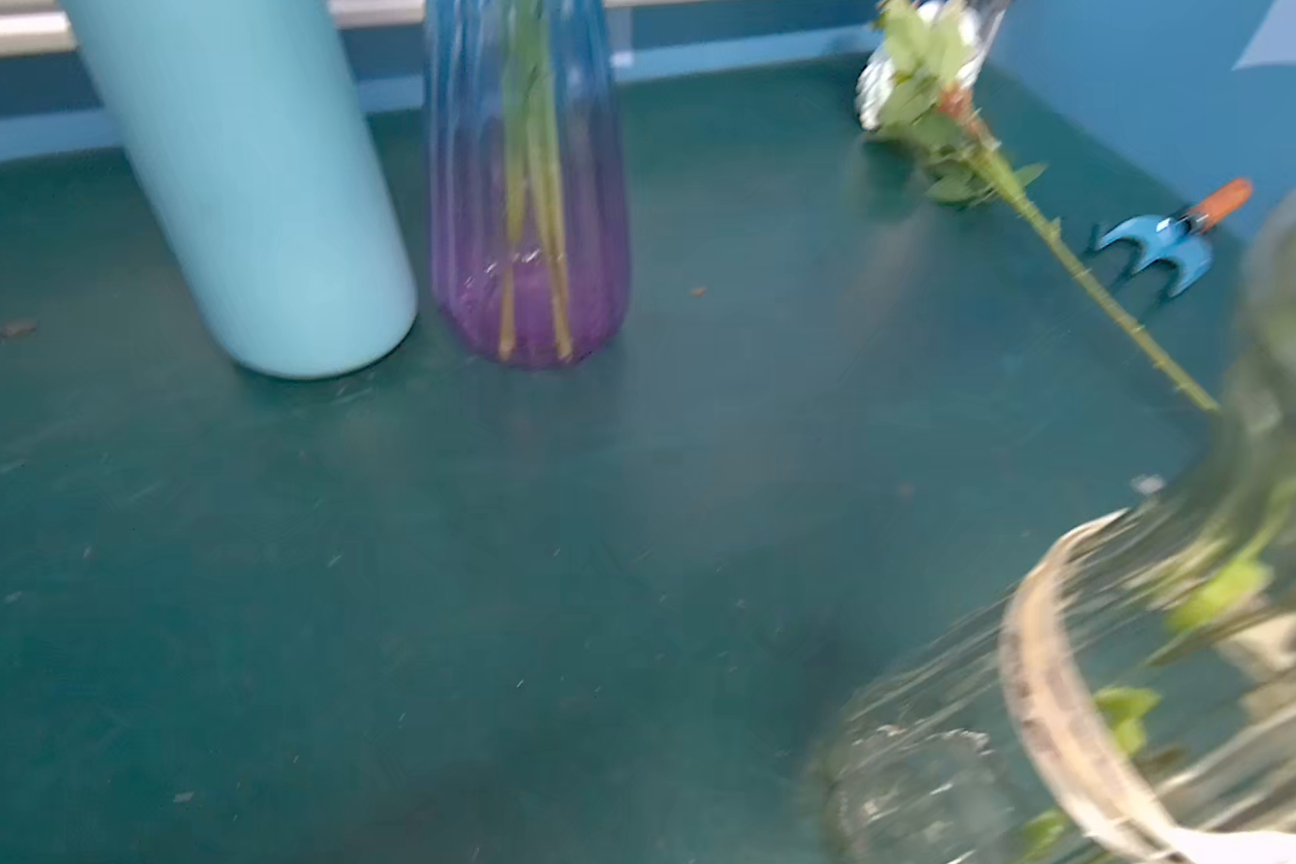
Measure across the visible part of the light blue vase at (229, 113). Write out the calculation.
Physical span ≈ 8.6 cm
Edges: (129, 158), (347, 62)
Span in the image = √((347 − 129)² + (158 − 62)²) = 238 px
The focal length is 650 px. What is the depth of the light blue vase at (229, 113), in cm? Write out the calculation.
Distance = focal length × physical span / span in the image = 650 × 8.6 / 238 = 23.5 cm
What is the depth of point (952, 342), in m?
0.398
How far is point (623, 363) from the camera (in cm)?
34.8
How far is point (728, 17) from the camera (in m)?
0.536
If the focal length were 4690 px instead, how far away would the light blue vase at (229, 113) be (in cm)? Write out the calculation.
Distance = focal length × physical span / span in the image = 4690 × 8.6 / 238 = 169.5 cm
